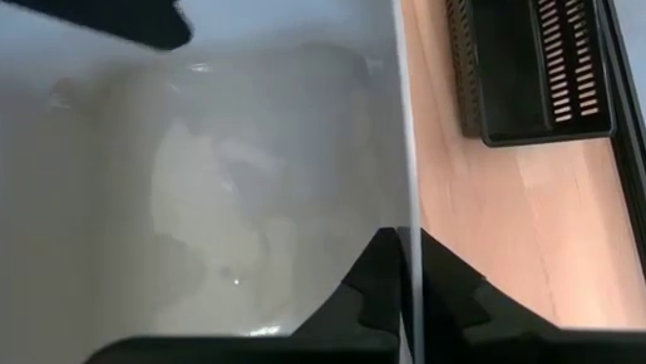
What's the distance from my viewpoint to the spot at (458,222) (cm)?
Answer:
32.3 cm
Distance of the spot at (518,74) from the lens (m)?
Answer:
0.342 m
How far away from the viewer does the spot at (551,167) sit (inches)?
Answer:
13.5 in
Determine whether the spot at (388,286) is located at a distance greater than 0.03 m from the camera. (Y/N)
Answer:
Y
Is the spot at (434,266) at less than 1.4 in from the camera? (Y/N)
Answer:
N
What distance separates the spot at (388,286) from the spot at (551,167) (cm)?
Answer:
33.3 cm
